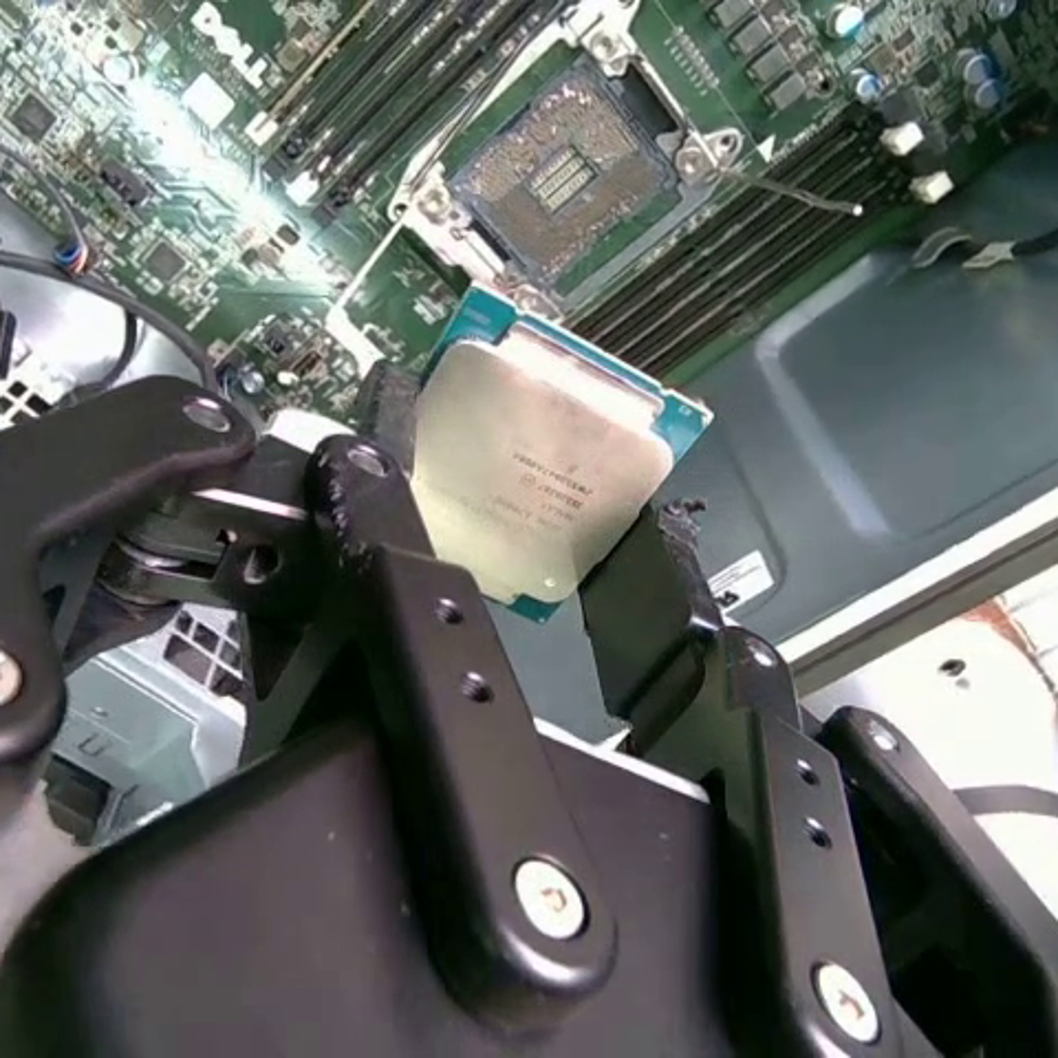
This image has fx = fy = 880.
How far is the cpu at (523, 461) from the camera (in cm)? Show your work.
Real span ≈ 4.1 cm
Opposite edges: (416, 402), (633, 521)
Apparent span = √((633 − 416)² + (521 − 402)²) = 247 px
Depth = focal length × real span / apparent span = 880 × 4.1 / 247 = 14.6 cm
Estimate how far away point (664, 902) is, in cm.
7.6
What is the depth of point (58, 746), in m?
0.34
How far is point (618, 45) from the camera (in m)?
0.26
